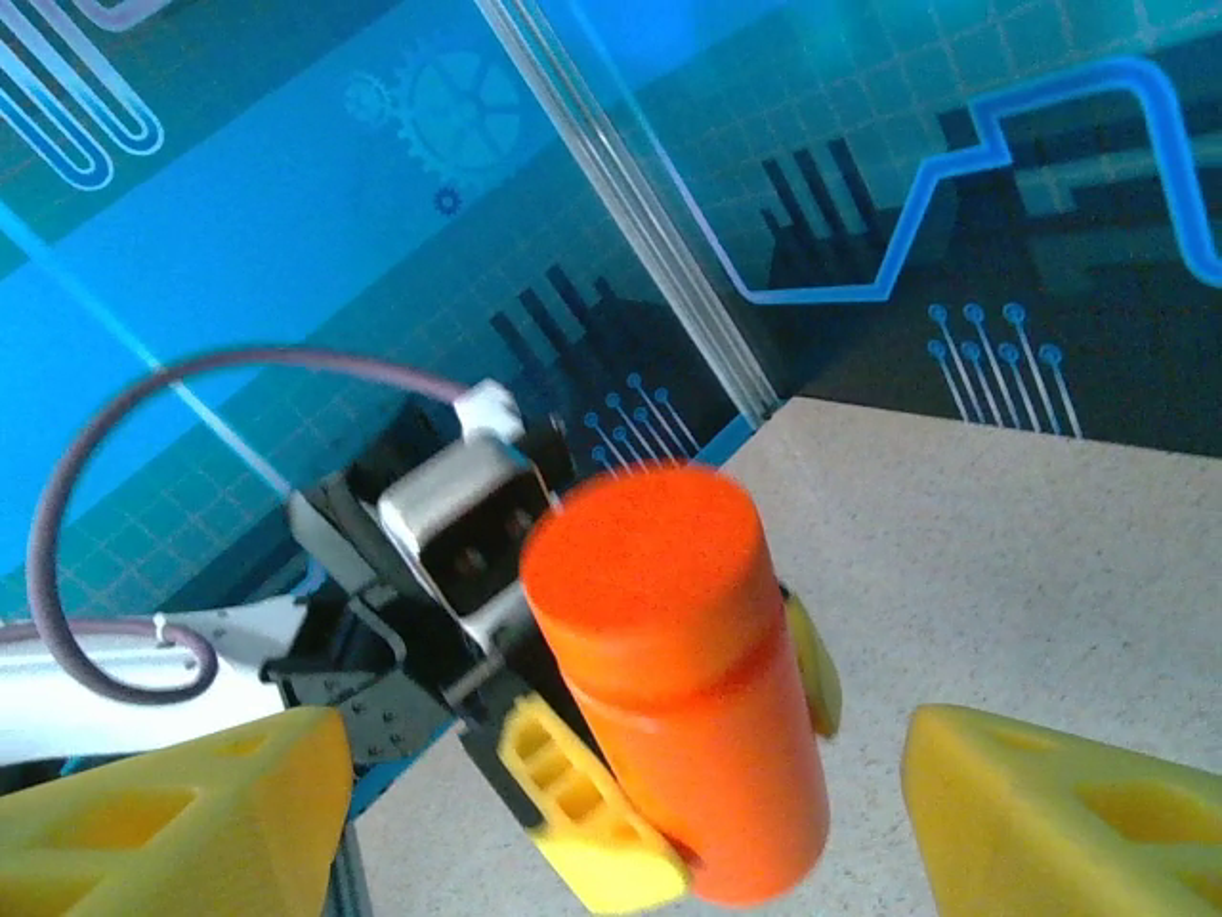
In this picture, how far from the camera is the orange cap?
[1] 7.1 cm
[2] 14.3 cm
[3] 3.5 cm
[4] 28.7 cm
[2]
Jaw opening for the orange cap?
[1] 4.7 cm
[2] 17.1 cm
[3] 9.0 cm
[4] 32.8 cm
[1]
